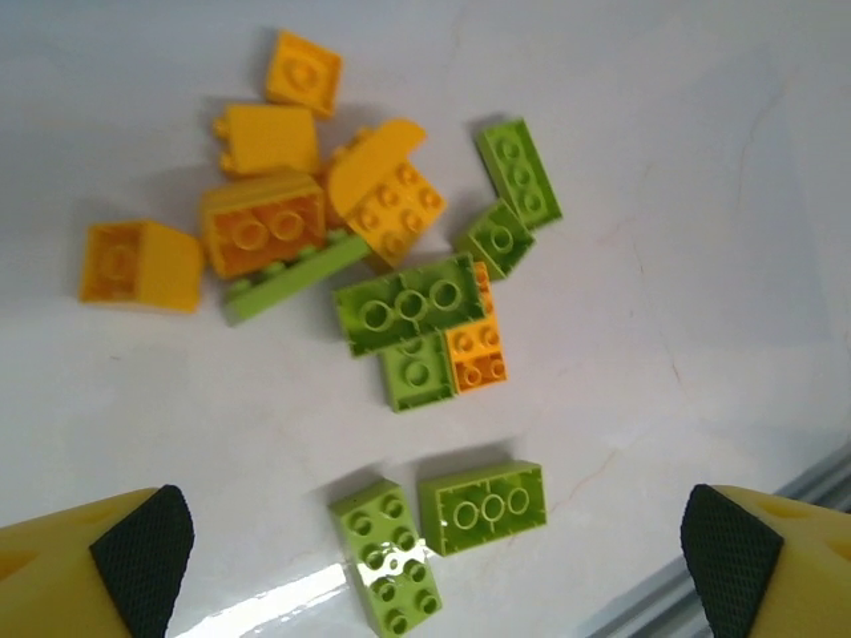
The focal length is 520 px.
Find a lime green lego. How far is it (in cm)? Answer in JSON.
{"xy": [394, 578], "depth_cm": 23.5}
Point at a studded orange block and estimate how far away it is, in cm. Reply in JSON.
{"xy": [261, 219], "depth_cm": 21.8}
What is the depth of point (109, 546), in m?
0.072
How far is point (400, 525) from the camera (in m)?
0.239
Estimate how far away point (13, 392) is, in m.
0.193
